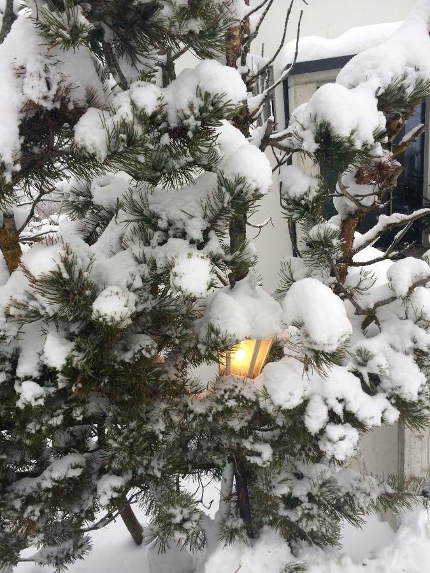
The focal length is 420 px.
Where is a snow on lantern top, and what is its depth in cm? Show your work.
Pixel: (242, 312)
Endpoints: (204, 313), (281, 311)
Size in pixels = sqrt((281 - 204)**2 + (313 - 311)**2) = 77 px
True size ~ 24.1 cm
Distance = focal length * true size / size in pixels = 420 * 24.1 / 77 = 131.5 cm
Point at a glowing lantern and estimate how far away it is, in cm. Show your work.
Pixel: (245, 358)
Endpoints: (220, 371), (271, 344)
Size in pixels = sqrt((271 - 220)**2 + (371 - 344)**2) = 58 px
True size ~ 19.5 cm
Distance = focal length * true size / size in pixels = 420 * 19.5 / 58 = 141.2 cm
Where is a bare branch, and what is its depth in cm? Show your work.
Pixel: (281, 77)
Endpoints: (254, 117), (302, 11)
Size in pixels = sqrt((302 - 254)**2 + (117 - 11)**2) = 116 px
True size ~ 41.3 cm
Distance = focal length * true size / size in pixels = 420 * 41.3 / 116 = 149.5 cm
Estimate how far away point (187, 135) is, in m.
1.052
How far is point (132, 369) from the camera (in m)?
1.193
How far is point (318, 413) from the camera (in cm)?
129.6
